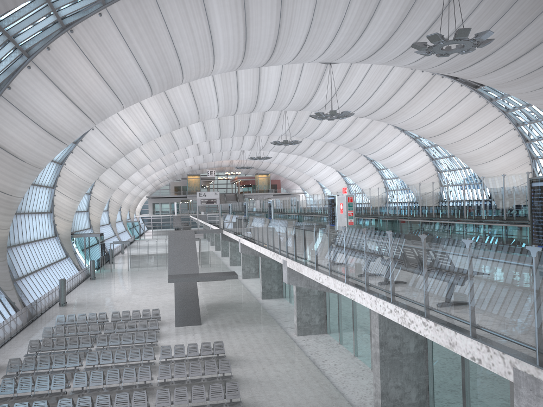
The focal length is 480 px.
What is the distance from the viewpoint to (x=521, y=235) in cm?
1109

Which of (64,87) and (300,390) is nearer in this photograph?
(300,390)

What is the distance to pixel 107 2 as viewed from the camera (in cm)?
2264

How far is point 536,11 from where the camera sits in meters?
29.0

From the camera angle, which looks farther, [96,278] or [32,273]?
[96,278]

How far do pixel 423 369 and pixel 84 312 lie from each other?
76.3 feet

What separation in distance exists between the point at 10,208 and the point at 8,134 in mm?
5182

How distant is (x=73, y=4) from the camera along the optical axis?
2167 cm

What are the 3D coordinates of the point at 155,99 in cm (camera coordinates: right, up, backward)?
(-1026, 916, -4239)

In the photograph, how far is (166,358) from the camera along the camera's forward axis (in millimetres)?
19933

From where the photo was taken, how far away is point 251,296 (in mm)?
34832

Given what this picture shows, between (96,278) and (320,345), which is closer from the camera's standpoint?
(320,345)

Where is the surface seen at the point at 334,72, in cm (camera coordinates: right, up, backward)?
(586, 1221, -4497)

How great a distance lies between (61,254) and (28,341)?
69.6 ft

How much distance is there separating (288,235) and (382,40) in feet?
73.6

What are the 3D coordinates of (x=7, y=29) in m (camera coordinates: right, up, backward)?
(-11.06, 7.31, -20.14)

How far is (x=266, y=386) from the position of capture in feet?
56.8

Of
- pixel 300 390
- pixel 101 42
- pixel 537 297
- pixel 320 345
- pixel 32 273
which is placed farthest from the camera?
pixel 32 273

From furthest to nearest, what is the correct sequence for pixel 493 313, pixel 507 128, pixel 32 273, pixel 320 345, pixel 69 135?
pixel 507 128 > pixel 32 273 > pixel 69 135 > pixel 320 345 > pixel 493 313

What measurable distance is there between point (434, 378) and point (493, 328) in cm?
1065

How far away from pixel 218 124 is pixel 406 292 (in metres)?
58.5

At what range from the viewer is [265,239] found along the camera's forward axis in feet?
55.6

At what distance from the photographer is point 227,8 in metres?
25.7
